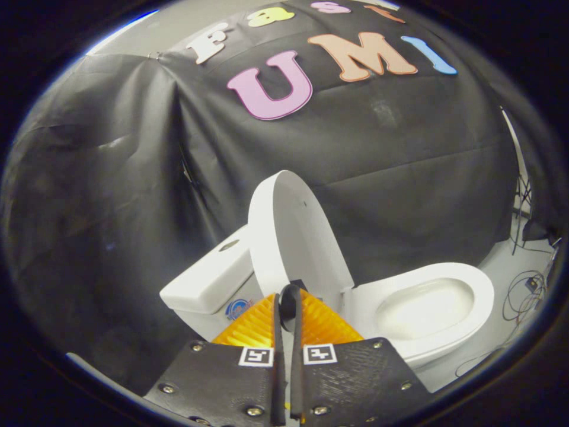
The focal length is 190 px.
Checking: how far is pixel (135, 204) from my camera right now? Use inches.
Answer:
About 15 inches.
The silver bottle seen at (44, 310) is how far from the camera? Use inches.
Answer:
Silver bottle not found.
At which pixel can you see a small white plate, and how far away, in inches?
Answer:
No small white plate visible.
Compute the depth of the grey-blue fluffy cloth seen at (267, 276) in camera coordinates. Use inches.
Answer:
No grey-blue fluffy cloth in view.
